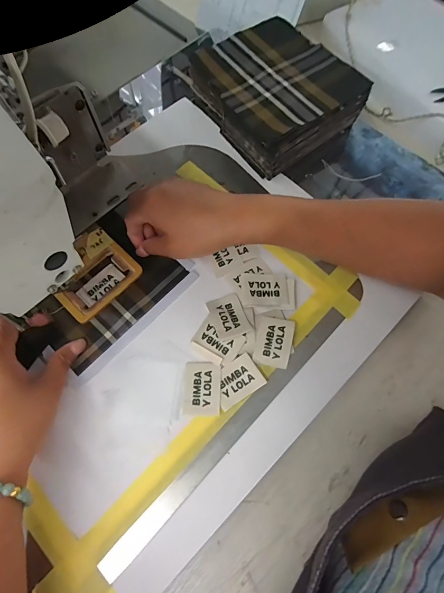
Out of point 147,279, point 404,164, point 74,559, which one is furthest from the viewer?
point 404,164

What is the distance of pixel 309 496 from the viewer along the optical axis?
0.30 metres

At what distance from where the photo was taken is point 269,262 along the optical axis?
0.36 meters

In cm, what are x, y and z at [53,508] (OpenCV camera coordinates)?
(-14.4, 18.0, 27.6)

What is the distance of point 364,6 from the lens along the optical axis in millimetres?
477

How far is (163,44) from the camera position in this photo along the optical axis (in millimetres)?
489

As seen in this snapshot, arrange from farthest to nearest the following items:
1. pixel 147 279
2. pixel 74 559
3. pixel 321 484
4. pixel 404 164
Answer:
pixel 404 164
pixel 147 279
pixel 321 484
pixel 74 559

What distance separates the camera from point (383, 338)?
334 millimetres

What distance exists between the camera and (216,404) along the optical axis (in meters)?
0.30

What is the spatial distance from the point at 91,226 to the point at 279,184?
0.734ft

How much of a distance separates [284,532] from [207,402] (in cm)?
13.2

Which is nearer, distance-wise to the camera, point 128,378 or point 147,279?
point 128,378

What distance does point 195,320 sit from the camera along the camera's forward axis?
33.1 centimetres

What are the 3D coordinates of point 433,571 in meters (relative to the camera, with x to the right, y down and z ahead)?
(0.116, 0.150, 0.177)

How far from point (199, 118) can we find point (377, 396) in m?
0.40

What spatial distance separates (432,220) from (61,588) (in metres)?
0.43

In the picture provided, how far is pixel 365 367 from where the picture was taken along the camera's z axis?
33.5 centimetres

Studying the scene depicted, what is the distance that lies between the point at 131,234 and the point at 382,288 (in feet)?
0.90

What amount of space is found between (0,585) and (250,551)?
18.8cm

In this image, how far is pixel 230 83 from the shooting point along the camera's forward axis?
0.38m

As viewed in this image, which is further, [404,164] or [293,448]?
[404,164]

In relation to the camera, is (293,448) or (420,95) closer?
(293,448)

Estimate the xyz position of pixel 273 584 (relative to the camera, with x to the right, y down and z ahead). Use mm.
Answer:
(44, 245, 276)
